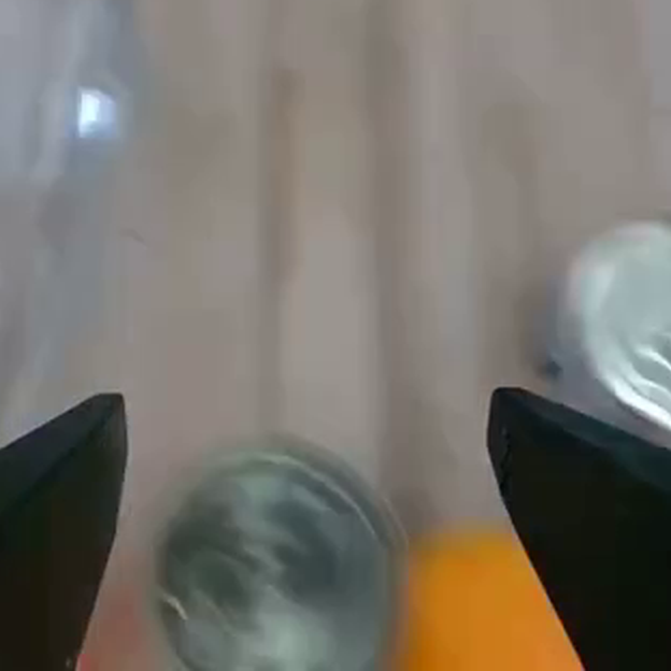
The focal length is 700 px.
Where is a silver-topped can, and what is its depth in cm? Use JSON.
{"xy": [269, 540], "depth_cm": 22.7}
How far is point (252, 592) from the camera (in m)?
0.221
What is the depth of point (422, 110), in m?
0.331
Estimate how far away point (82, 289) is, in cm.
29.0
